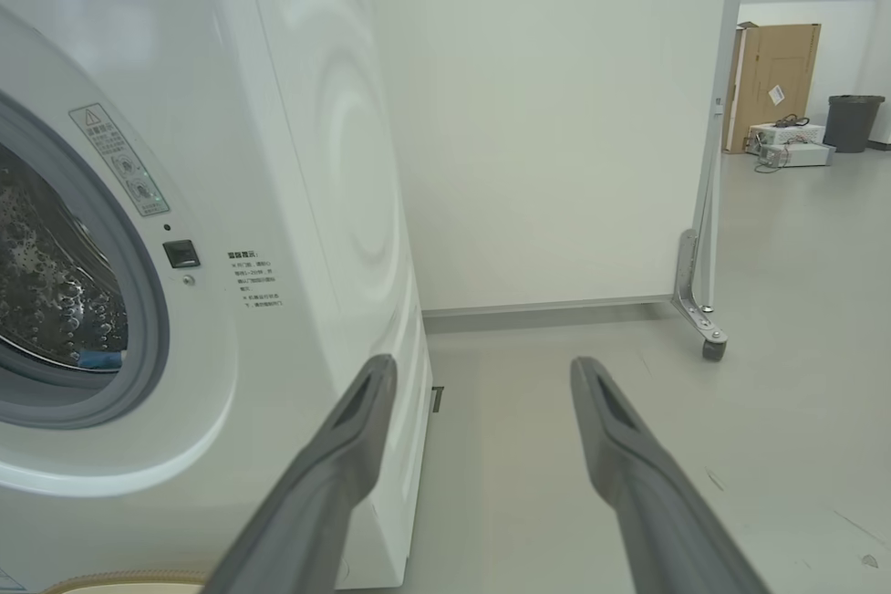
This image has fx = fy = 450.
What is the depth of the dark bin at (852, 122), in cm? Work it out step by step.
Real span ≈ 22.8 cm
Edges: (827, 119), (872, 126)
Apparent span = √((872 − 827)² + (126 − 119)²) = 46 px
Distance = focal length × real span / apparent span = 450 × 22.8 / 46 = 223.0 cm
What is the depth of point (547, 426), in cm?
76.9
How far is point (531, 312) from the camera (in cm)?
111.9
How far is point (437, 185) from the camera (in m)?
0.855
